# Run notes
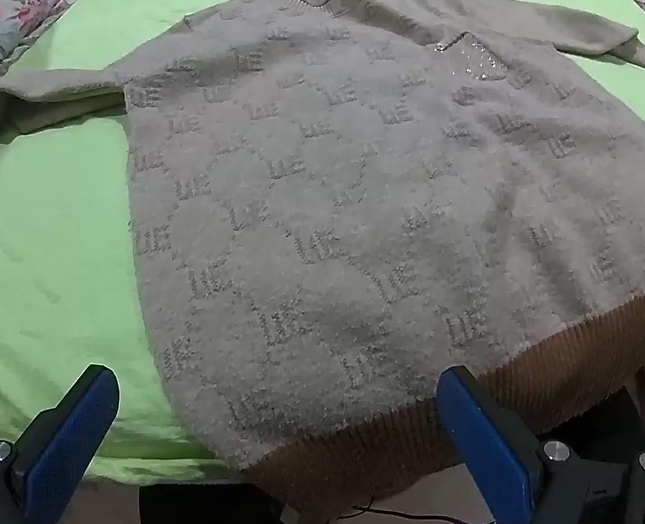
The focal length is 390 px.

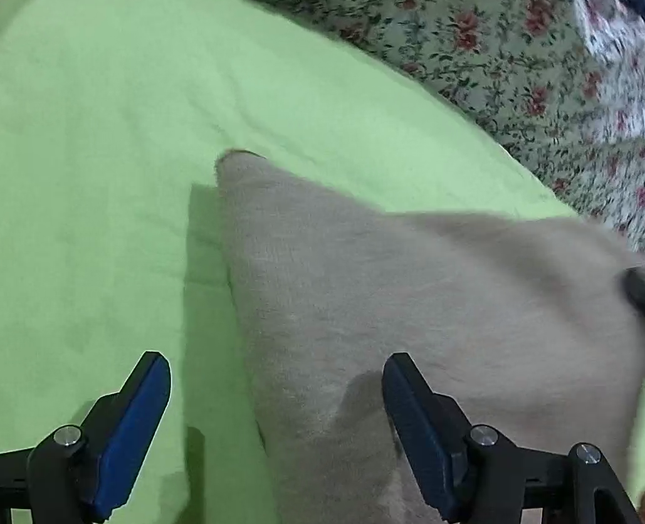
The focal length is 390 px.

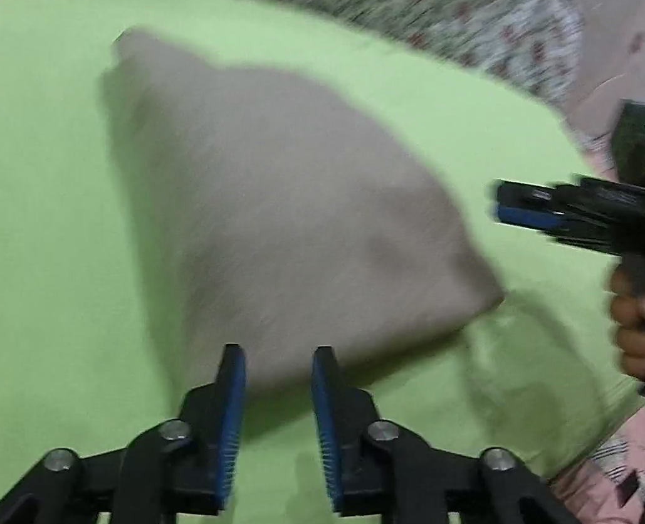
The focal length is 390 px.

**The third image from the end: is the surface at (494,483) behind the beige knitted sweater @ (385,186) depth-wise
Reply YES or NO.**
NO.

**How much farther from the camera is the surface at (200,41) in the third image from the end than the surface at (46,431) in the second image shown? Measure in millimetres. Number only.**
257

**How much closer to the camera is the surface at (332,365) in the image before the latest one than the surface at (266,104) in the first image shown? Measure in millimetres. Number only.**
168

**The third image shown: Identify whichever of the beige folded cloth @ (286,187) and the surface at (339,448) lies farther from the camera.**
beige folded cloth @ (286,187)

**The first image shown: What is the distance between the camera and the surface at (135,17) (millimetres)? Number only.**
413

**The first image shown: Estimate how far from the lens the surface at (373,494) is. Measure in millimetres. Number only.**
205

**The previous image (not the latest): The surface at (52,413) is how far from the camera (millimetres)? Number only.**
113

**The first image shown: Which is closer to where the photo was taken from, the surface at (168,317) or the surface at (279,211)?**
surface at (168,317)

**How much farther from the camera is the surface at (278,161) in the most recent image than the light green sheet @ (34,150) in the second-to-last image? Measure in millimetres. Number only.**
64

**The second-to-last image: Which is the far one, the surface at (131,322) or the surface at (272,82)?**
surface at (272,82)

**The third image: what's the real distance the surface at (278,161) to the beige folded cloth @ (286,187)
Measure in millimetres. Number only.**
22

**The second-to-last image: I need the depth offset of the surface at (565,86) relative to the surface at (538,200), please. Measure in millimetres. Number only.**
-90

